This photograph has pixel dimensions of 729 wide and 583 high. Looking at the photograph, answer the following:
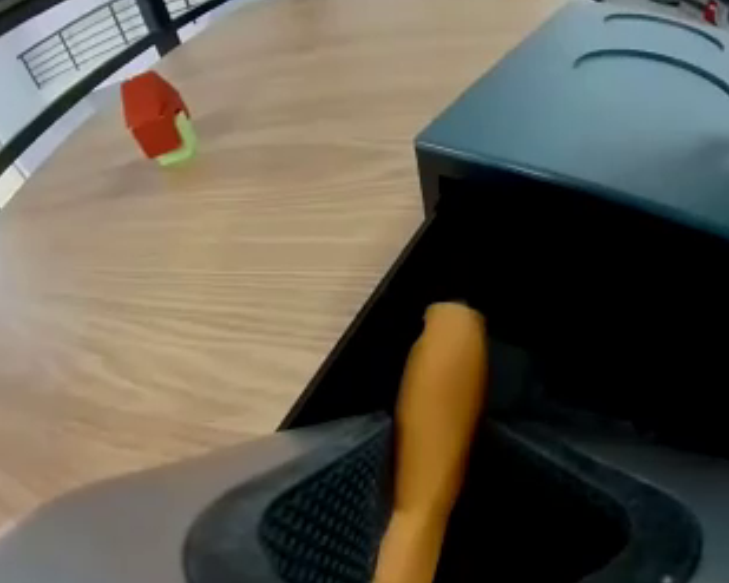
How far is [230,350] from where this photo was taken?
6.65 inches

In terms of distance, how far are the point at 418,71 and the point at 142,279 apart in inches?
11.37

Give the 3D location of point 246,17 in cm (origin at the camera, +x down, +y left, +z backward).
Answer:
(-57.9, 28.1, -64.3)

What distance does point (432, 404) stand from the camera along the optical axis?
100 millimetres

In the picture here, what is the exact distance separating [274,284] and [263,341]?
0.032 m

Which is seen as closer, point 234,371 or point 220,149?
point 234,371

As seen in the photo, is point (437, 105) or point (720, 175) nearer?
point (720, 175)

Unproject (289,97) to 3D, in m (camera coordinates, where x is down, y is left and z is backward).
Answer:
(-0.184, 0.078, -0.317)

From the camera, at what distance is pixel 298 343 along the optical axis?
0.162 m

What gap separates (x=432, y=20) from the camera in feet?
1.303

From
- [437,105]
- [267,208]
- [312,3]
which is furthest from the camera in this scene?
[312,3]

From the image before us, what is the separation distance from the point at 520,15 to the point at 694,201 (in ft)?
1.547

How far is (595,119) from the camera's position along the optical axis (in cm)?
10.1

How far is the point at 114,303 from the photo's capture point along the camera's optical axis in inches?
8.19

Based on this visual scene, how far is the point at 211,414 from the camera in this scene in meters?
0.152

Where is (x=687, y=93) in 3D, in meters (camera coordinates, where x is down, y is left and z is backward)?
(-0.084, -0.137, -0.100)

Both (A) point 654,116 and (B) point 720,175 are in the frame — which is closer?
(B) point 720,175

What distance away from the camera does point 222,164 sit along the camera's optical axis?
0.885 feet

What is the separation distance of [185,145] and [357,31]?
300 millimetres

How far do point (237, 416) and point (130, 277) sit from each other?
0.434 ft

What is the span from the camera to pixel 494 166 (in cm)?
10.0

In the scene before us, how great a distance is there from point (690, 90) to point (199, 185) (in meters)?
0.311

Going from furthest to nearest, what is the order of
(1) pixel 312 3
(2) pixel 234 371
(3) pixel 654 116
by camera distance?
(1) pixel 312 3 → (2) pixel 234 371 → (3) pixel 654 116
